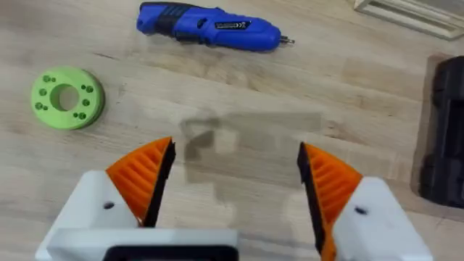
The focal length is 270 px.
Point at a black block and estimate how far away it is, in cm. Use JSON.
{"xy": [442, 138], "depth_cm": 41.6}
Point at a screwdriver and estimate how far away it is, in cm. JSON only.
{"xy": [210, 27], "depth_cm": 37.3}
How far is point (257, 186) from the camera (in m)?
0.42
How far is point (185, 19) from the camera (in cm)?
37.2
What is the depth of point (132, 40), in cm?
39.9
